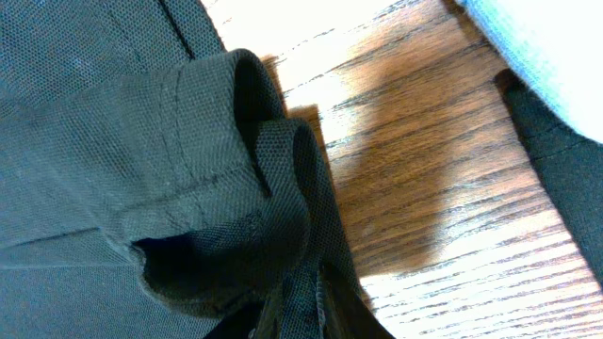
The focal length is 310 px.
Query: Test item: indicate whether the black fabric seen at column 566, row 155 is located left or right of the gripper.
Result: The black fabric seen at column 566, row 155? right.
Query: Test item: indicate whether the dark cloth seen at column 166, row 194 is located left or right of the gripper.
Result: The dark cloth seen at column 166, row 194? left.
